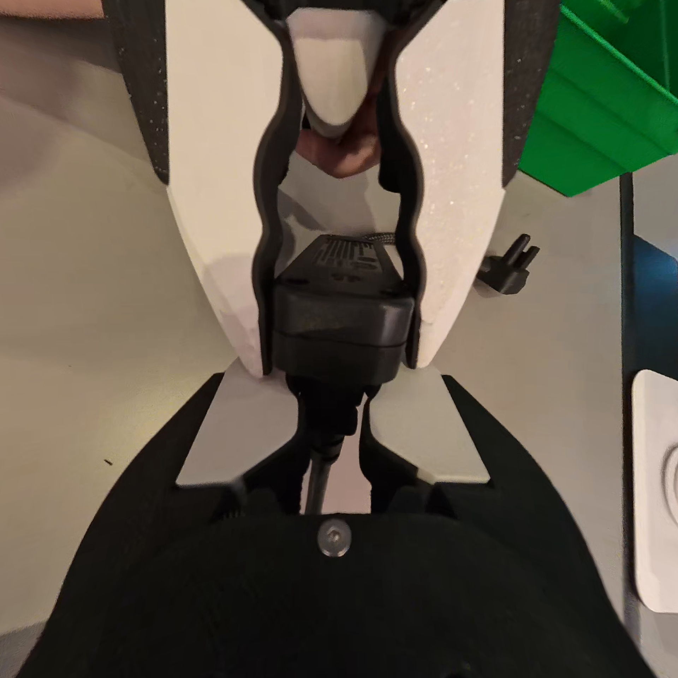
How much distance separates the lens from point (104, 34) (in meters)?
0.180

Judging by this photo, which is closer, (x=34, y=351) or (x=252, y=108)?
(x=252, y=108)

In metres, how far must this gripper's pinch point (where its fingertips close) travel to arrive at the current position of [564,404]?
0.254

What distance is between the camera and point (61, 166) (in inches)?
6.37

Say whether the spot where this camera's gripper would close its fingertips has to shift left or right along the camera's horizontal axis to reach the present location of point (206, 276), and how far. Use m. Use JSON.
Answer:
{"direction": "left", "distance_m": 0.035}

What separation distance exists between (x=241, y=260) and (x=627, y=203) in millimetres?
497

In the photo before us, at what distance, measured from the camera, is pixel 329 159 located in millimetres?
119

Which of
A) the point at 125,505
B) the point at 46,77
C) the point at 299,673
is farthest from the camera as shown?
the point at 46,77

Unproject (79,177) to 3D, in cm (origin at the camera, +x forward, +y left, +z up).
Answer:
(16.4, 15.0, 9.3)

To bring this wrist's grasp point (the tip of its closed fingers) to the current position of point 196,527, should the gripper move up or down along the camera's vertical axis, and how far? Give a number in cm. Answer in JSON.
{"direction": "down", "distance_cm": 4.3}

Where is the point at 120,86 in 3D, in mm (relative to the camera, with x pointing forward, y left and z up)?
(179, 137, 159)

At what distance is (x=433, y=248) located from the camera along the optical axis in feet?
0.251

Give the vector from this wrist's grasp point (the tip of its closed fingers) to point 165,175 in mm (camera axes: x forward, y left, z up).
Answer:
(-77, 41, 33)

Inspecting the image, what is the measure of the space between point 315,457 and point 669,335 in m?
0.475

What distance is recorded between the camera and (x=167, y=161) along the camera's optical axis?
0.068 metres

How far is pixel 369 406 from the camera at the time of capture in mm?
83

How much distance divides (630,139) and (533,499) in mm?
333

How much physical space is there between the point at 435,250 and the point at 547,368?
259 mm

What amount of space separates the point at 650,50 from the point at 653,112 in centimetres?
15.0

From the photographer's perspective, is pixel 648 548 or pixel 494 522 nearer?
pixel 494 522

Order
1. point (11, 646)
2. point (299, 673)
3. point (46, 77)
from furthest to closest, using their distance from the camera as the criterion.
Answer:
point (46, 77) > point (11, 646) > point (299, 673)

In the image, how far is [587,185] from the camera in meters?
0.290

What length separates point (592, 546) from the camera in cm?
25.2

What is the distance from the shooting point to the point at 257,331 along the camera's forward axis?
7.9cm

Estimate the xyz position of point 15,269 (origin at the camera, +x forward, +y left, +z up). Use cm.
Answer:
(14.8, 16.9, 3.6)

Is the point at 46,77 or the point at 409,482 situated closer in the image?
the point at 409,482

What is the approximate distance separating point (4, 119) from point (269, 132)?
203 millimetres
